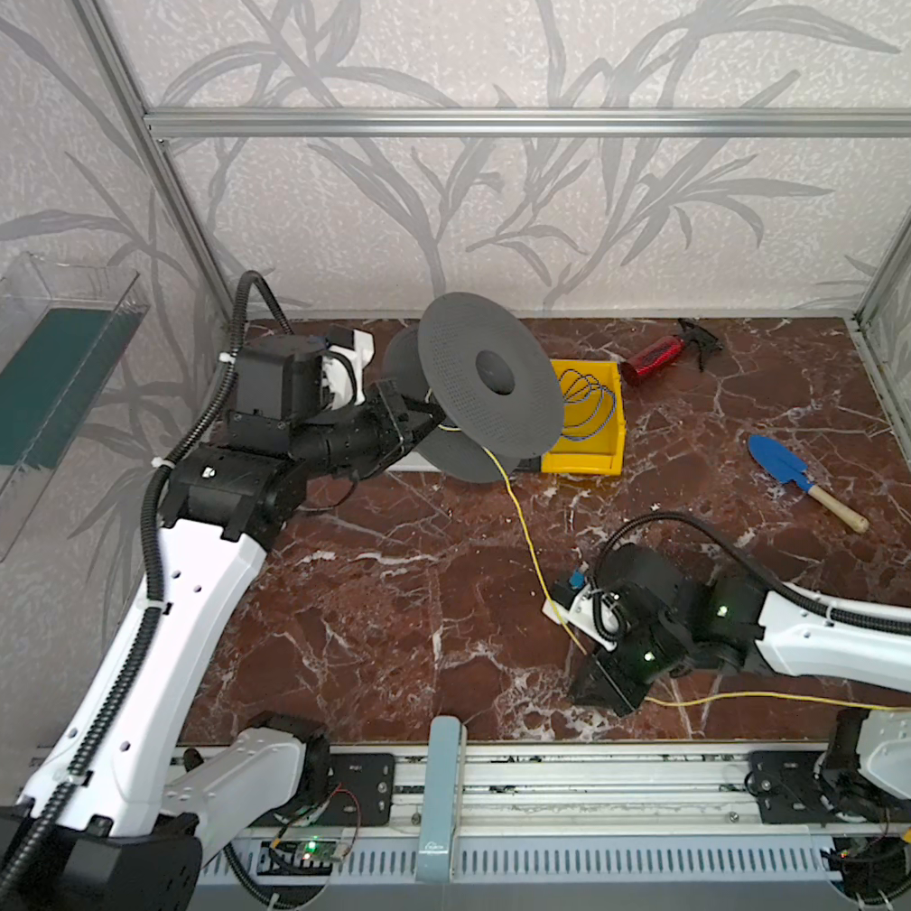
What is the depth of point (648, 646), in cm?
67.2
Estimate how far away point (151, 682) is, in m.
0.408
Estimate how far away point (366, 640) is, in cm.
86.3
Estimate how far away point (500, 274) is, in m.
1.211
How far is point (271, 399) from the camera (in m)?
0.515
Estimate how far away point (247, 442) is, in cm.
52.8
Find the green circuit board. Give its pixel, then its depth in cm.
(281, 857), 73.3 cm
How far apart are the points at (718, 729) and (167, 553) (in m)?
0.665
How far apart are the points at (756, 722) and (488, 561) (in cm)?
38.9
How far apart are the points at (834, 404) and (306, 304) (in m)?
0.964
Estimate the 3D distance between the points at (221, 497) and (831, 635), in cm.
47.9
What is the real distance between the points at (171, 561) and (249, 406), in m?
0.125
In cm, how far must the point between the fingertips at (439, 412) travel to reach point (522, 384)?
9.6
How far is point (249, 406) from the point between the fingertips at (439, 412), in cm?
22.6
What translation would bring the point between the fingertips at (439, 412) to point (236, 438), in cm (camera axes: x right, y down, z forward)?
-13.9, 1.1, -17.9
